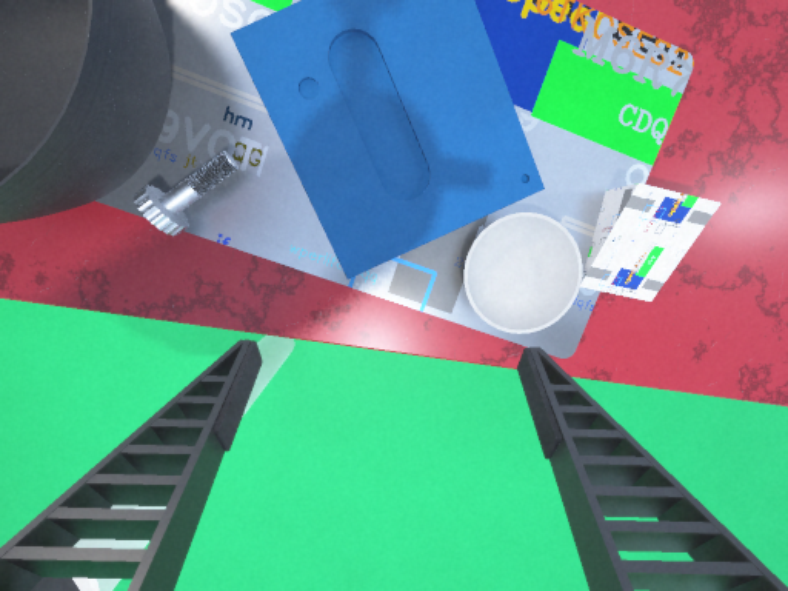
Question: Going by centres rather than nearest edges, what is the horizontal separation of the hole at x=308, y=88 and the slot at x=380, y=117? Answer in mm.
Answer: 58

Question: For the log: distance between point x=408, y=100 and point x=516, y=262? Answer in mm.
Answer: 157

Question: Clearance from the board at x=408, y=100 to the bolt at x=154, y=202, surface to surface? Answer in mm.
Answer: 38

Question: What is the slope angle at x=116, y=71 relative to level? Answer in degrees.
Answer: 86

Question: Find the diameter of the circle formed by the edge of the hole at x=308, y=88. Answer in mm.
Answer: 16

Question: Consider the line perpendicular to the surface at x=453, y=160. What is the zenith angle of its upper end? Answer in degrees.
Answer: 0

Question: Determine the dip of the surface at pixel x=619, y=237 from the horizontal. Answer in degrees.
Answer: 24

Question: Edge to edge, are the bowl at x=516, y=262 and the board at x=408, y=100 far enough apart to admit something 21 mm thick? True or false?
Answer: False

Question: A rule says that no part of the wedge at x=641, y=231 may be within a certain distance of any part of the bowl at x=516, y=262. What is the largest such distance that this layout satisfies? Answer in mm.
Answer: 20

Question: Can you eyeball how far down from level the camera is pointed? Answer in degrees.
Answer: 81

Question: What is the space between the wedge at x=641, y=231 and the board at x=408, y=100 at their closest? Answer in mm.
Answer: 57

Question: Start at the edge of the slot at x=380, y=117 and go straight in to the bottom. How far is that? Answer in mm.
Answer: 5

